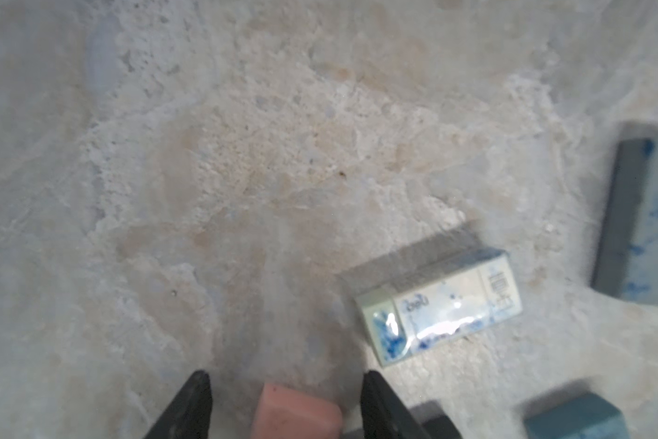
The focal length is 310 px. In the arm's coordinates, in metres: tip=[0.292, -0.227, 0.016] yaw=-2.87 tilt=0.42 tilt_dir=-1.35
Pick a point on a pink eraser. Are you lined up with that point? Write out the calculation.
Pink eraser: pixel (295, 430)
Spot straight below the gripper: (288, 382)
Error right in the image ~ 0.001 m
Error up in the image ~ -0.010 m
Image right, in the arm's axes = (cos(yaw), sin(yaw)) = (cos(-2.87), sin(-2.87)) = (-0.963, -0.268)
Image up, in the arm's axes = (-sin(yaw), cos(yaw)) = (0.268, -0.963)
Move = error right * image right + error up * image up = 0.001 * (-0.963, -0.268) + (-0.010) * (0.268, -0.963) = (-0.004, 0.009) m
Goal = tip + move = (0.292, -0.227) + (-0.004, 0.009) = (0.288, -0.218) m
Distance to move = sqrt((-0.004)**2 + 0.009**2) = 0.010 m
Lined up (within 0.02 m)? 0.010 < 0.02, so yes
